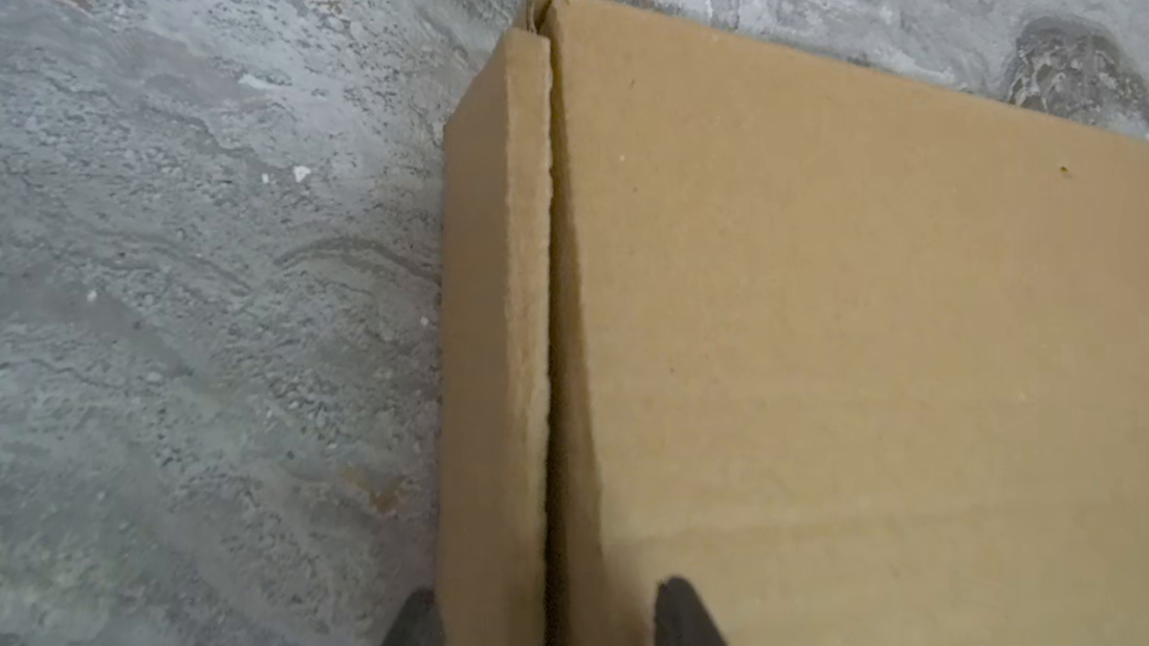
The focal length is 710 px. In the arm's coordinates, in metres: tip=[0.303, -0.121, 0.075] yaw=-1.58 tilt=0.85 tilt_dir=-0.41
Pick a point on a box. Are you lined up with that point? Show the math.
Box: at (923, 387)
Where the gripper would land, going straight down: (500, 607)
Offset right in the picture ≈ 0.090 m
Offset up in the picture ≈ 0.032 m
Picture right, in the arm's axes = (cos(yaw), sin(yaw)) = (cos(-1.58), sin(-1.58)) = (-0.009, -1.000)
Picture up, in the arm's axes = (-sin(yaw), cos(yaw)) = (1.000, -0.009)
Move = offset right × picture right + offset up × picture up = 0.090 × (-0.009, -1.000) + 0.032 × (1.000, -0.009) = (0.031, -0.090) m
Goal = tip + move = (0.303, -0.121) + (0.031, -0.090) = (0.334, -0.211) m
Distance to move = √(0.031² + (-0.090)²) = 0.095 m
Lined up (within 0.02 m)? 0.095 ≥ 0.02, so no
